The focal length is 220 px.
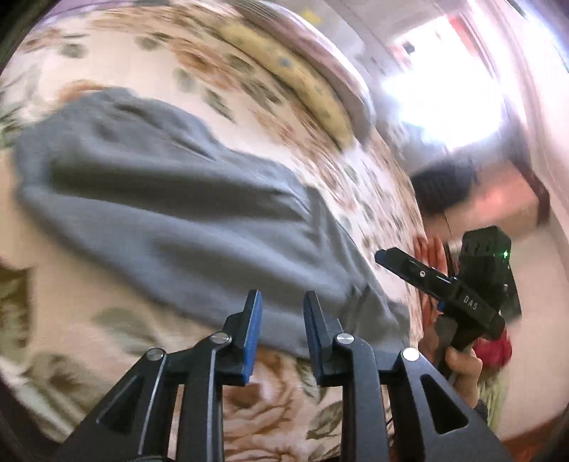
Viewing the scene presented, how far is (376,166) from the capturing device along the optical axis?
0.846 metres

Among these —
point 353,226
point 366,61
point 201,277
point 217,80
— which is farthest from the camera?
point 366,61

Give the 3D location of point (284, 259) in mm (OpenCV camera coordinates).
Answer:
(2, 21, 232)

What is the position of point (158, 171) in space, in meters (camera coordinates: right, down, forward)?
(-0.093, -0.052, 0.140)

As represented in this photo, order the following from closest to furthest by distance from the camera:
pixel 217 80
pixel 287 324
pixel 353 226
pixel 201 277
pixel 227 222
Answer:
1. pixel 201 277
2. pixel 227 222
3. pixel 287 324
4. pixel 217 80
5. pixel 353 226

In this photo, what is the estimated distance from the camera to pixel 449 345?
0.166 m

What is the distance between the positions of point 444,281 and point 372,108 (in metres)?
0.614

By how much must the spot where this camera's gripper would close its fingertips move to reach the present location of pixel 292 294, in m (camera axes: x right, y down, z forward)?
(0.011, 0.023, 0.100)

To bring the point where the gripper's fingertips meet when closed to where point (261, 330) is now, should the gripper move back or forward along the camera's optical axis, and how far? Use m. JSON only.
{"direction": "forward", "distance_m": 0.059}

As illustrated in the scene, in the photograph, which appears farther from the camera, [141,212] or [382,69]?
[382,69]

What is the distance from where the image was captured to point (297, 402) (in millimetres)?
193

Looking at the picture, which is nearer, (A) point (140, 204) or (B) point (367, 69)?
(A) point (140, 204)

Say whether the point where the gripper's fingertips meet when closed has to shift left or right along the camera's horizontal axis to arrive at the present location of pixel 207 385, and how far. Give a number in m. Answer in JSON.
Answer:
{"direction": "left", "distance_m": 0.022}

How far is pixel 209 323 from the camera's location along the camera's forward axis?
0.530ft

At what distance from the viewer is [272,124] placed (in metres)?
0.373

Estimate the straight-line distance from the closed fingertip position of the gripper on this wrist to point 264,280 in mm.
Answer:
75

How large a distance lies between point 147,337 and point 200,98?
31.2cm

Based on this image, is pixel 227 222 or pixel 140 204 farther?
pixel 227 222

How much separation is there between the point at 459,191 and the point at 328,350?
9.184 ft

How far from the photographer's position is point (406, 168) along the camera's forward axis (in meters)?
1.618

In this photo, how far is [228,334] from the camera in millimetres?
77

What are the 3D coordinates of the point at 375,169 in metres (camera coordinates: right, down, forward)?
(0.375, -0.286, 0.794)

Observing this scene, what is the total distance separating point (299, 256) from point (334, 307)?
8.8 cm

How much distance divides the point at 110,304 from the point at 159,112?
0.166 metres

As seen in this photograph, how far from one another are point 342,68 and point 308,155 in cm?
29.0

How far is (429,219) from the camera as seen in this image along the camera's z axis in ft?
7.312

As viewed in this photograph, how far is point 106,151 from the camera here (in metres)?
0.107
